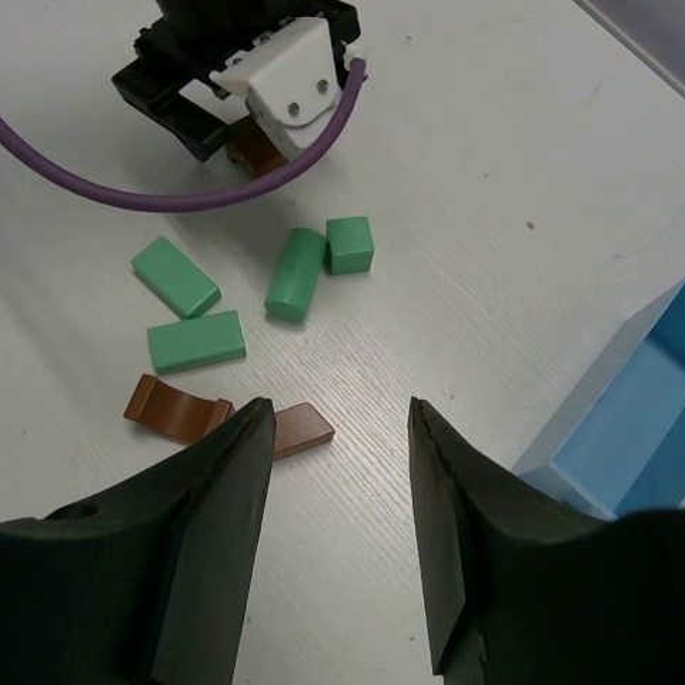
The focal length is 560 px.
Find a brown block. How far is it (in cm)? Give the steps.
Pixel: (184, 417)
Endpoints: (170, 437), (185, 393)
Apparent size = sqrt((185 - 170)**2 + (437 - 393)**2) = 46 px
True size ~ 2.9 cm
Depth = focal length * true size / apparent size = 560 * 2.9 / 46 = 35.3 cm
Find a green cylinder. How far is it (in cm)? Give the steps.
Pixel: (298, 267)
Endpoints: (281, 318), (311, 230)
Apparent size = sqrt((311 - 281)**2 + (318 - 230)**2) = 93 px
True size ~ 6.5 cm
Depth = focal length * true size / apparent size = 560 * 6.5 / 93 = 39.1 cm
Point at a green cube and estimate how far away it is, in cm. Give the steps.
Pixel: (350, 236)
Endpoints: (348, 219), (353, 273)
Apparent size = sqrt((353 - 348)**2 + (273 - 219)**2) = 54 px
True size ~ 3.8 cm
Depth = focal length * true size / apparent size = 560 * 3.8 / 54 = 39.4 cm
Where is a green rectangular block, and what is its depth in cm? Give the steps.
Pixel: (166, 270)
Endpoints: (143, 249), (207, 309)
Apparent size = sqrt((207 - 143)**2 + (309 - 249)**2) = 88 px
True size ~ 6.2 cm
Depth = focal length * true size / apparent size = 560 * 6.2 / 88 = 39.5 cm
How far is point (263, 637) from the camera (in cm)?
32.9
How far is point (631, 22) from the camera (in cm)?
54.2
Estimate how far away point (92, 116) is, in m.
0.434
